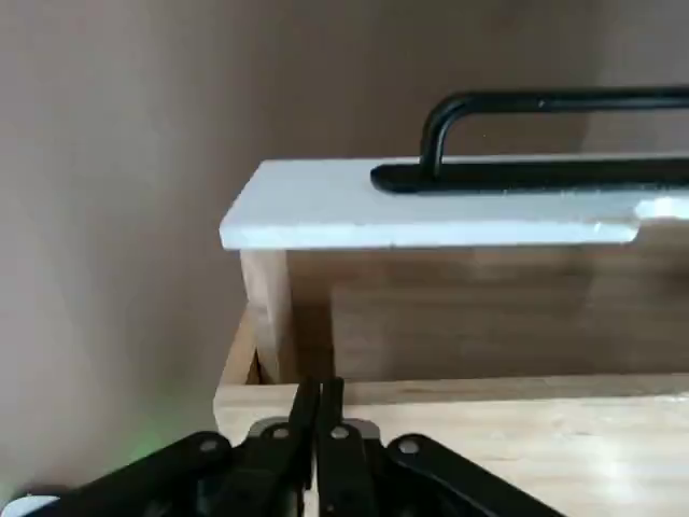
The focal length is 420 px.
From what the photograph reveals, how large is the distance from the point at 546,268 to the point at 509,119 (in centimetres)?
14.3

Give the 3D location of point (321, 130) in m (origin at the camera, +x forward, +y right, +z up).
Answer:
(0.306, -0.018, 0.098)

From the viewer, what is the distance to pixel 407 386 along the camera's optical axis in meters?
0.16

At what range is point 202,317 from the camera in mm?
388

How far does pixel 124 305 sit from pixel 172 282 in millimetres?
56

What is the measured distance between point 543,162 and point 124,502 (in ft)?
0.51

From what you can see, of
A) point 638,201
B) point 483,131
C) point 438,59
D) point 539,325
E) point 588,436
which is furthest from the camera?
point 483,131

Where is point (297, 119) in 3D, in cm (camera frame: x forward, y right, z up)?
(30.2, -3.5, 10.5)

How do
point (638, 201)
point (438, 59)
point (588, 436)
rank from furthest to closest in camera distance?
point (438, 59) > point (588, 436) > point (638, 201)

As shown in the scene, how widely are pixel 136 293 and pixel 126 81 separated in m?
0.18

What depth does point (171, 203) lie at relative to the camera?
33.4 cm

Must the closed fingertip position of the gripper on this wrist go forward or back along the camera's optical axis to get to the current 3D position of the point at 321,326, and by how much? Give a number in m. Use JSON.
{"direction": "forward", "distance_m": 0.067}

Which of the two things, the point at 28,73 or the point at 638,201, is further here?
the point at 28,73

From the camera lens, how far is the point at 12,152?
0.32 m

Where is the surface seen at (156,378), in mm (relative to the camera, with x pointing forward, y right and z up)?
(426, -194, -117)

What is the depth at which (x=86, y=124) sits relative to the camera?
30.5 cm

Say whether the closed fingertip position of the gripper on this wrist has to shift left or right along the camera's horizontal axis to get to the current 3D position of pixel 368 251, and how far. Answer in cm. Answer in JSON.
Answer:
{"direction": "right", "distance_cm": 1.9}

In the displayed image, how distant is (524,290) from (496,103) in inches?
4.26

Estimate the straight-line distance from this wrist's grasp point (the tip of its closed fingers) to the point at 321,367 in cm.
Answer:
7.7

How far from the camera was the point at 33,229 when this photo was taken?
0.35 metres

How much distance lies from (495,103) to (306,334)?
145 millimetres

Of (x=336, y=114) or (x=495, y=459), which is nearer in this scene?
(x=495, y=459)

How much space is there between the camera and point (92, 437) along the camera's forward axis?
471 mm

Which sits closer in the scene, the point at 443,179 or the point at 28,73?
the point at 443,179

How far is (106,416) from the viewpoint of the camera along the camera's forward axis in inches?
17.83

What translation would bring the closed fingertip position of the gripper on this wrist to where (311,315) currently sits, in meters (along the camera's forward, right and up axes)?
(0.065, -0.010, 0.024)

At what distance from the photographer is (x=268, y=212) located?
14.3 cm
